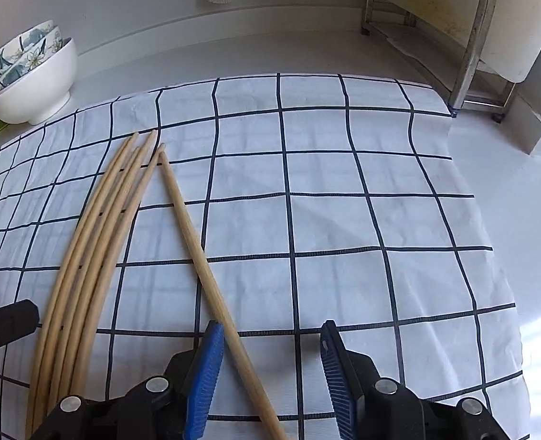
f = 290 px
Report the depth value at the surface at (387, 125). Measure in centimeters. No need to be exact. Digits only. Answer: 20
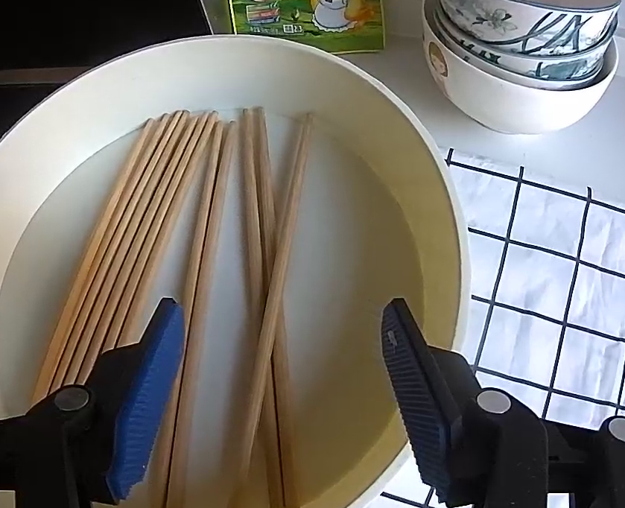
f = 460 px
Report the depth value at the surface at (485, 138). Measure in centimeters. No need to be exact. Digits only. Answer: 30
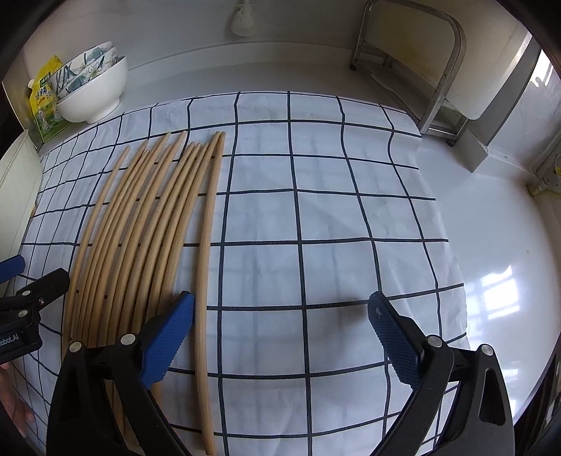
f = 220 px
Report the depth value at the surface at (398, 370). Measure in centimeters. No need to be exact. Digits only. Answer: 7
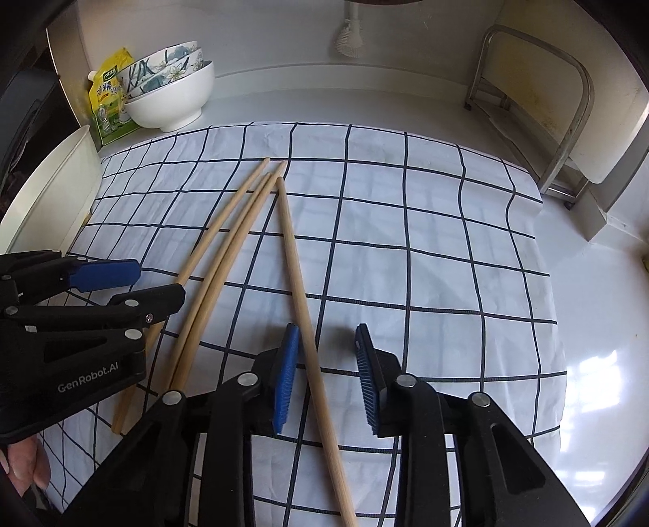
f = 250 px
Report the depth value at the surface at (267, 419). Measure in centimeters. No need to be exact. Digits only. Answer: 7
